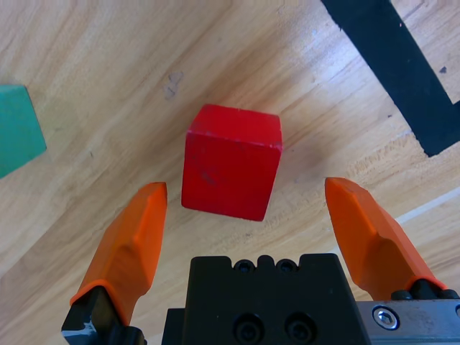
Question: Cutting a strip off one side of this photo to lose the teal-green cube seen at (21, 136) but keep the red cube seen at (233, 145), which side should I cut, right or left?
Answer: Left.

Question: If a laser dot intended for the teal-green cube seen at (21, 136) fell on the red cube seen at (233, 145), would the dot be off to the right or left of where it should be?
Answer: Right.

